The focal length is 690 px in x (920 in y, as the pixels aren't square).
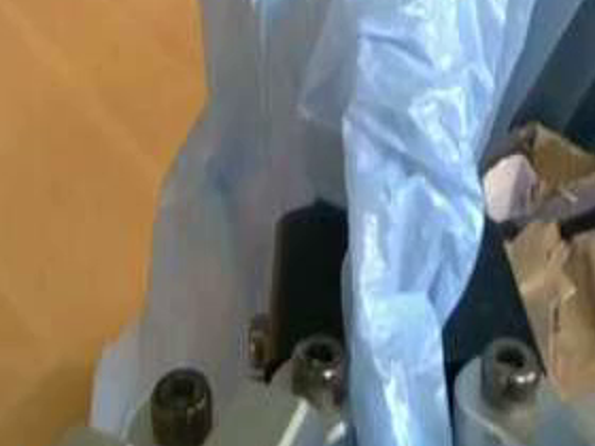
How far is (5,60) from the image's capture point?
24.14 inches

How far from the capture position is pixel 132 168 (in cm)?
57.9

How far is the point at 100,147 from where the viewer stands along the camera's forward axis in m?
0.584

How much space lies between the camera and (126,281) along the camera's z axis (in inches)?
20.91

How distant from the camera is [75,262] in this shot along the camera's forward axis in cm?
53.3

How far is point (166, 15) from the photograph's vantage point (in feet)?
2.189

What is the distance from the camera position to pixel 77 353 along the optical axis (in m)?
0.500

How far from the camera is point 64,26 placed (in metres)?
0.641

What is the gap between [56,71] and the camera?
61.6 cm
